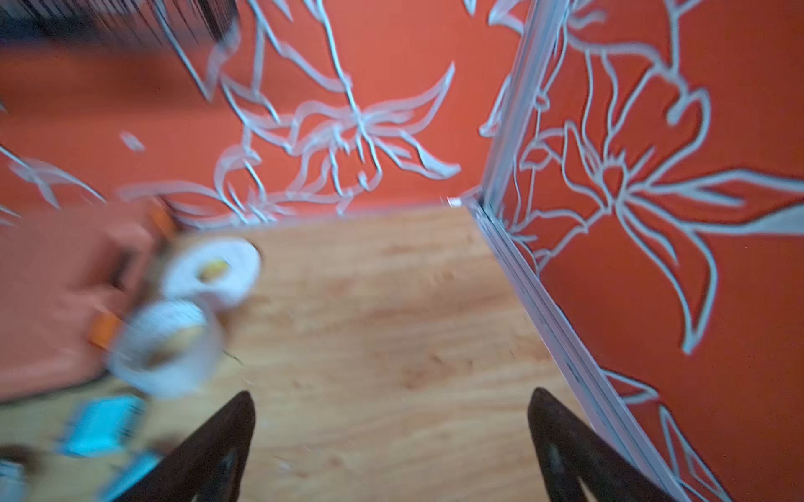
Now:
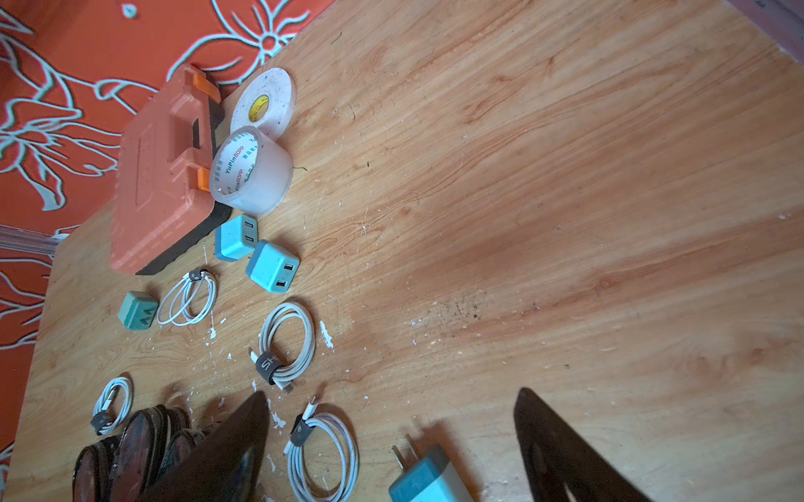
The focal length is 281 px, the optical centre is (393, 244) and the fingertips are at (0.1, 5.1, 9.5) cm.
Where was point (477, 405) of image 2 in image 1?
out of view
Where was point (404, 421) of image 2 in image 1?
out of view
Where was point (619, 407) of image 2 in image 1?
out of view
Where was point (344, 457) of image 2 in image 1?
out of view
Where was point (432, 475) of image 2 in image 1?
out of view
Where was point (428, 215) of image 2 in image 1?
[357, 475]
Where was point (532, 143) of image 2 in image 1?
[453, 431]
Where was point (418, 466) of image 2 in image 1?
out of view
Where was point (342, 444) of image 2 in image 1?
out of view
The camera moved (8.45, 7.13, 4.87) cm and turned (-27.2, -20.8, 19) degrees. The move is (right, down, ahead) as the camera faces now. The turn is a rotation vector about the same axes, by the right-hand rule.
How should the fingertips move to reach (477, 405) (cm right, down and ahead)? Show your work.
Match in image 1: out of view, so can't triangulate
Estimated depth ≈ 20.3 cm
Right of the camera ≈ 6.1 cm
Down from the camera ≈ 10.9 cm
Offset = (right, down, depth) - fingertips = (6.1, 10.9, 20.3) - (0.1, 5.1, 9.5) = (6.0, 5.8, 10.8) cm
Between the fingers? no
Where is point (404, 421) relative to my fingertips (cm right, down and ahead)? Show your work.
Match in image 1: out of view, so can't triangulate
Estimated depth ≈ 22.3 cm
Right of the camera ≈ 0.9 cm
Down from the camera ≈ 13.1 cm
Offset = (right, down, depth) - fingertips = (0.9, 13.1, 22.3) - (0.1, 5.1, 9.5) = (0.8, 8.0, 12.8) cm
Between the fingers? no
